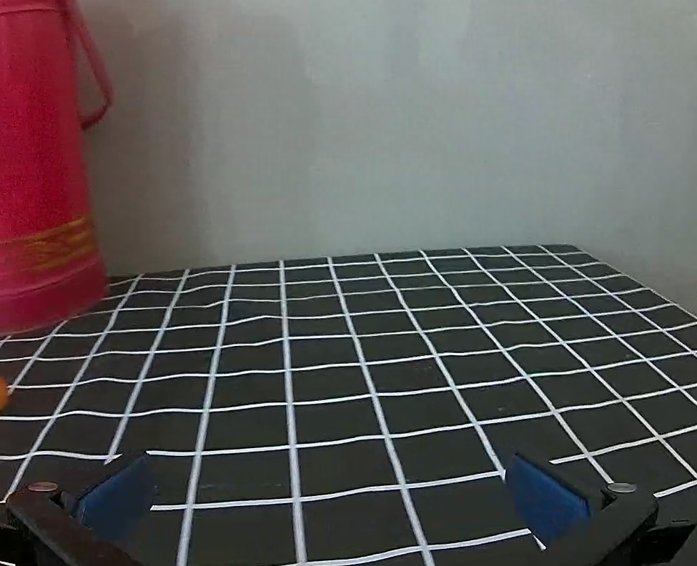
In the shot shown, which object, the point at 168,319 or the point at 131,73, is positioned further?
the point at 131,73

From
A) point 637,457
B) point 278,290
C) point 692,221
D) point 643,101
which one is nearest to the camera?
point 637,457

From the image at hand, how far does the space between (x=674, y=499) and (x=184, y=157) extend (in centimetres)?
48.5

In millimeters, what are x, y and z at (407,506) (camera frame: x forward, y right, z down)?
(208, 25, 92)

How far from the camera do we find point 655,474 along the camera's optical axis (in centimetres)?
21.2

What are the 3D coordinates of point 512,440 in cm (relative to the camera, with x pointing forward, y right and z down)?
(24.7, 8.1, 7.6)

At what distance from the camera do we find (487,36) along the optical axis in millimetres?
507

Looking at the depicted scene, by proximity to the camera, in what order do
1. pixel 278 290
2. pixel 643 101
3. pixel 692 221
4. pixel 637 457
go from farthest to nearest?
pixel 692 221 → pixel 643 101 → pixel 278 290 → pixel 637 457

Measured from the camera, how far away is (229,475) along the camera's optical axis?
0.23 metres

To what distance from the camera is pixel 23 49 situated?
0.33m

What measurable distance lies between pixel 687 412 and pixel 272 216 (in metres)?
0.41

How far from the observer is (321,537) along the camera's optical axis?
19.2 cm

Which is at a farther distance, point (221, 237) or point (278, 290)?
point (221, 237)

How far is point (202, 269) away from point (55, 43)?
0.26 meters

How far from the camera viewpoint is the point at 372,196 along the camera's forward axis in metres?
0.54

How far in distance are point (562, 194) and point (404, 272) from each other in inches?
8.88

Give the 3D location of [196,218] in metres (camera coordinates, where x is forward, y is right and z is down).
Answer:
(0.518, -0.151, -0.066)

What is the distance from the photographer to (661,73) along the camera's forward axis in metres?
0.54

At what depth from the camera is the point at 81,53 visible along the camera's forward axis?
16.05 inches

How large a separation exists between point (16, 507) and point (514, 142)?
1.833ft

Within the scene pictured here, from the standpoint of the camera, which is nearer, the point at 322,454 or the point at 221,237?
the point at 322,454

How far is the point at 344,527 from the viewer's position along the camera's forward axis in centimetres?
19.7

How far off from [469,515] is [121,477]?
14.8cm
